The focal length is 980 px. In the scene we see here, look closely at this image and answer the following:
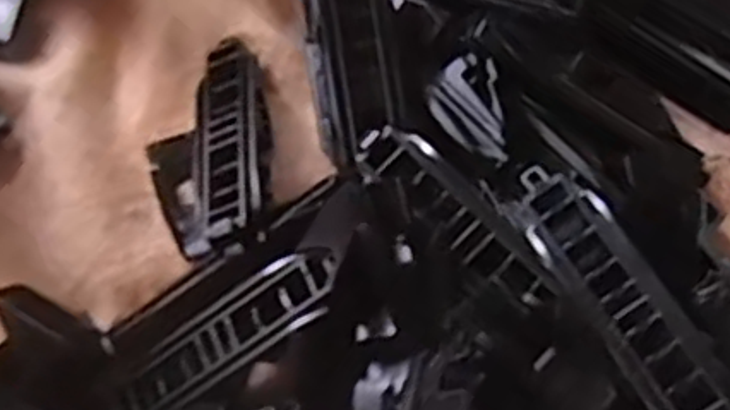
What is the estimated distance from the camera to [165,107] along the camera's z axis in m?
0.308

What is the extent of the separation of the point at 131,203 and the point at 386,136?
0.268 feet

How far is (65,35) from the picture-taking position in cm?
31.0

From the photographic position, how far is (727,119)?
0.303m

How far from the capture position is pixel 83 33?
0.311 m

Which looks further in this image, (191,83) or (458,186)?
(191,83)

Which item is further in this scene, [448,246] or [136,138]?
[136,138]

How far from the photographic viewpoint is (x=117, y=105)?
0.304m

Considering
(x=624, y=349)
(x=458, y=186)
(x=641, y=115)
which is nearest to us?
(x=624, y=349)

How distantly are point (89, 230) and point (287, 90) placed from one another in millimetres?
75

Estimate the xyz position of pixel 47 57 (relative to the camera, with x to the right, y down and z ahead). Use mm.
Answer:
(-98, -45, 304)

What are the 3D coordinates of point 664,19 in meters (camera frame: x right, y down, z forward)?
(0.094, -0.058, 0.307)

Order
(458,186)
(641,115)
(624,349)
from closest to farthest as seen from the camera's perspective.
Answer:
(624,349), (458,186), (641,115)

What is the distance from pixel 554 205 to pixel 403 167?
42mm

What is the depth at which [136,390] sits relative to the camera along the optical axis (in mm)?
262

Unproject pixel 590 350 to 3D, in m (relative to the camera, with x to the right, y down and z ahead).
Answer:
(0.055, 0.035, 0.236)

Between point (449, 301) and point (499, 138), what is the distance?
0.053m

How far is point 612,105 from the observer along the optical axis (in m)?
0.285

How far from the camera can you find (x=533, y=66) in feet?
0.927

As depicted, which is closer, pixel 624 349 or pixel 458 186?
pixel 624 349

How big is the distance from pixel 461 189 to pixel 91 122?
0.117 m

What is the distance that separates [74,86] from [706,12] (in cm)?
19.7

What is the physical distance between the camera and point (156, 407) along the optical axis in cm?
25.7
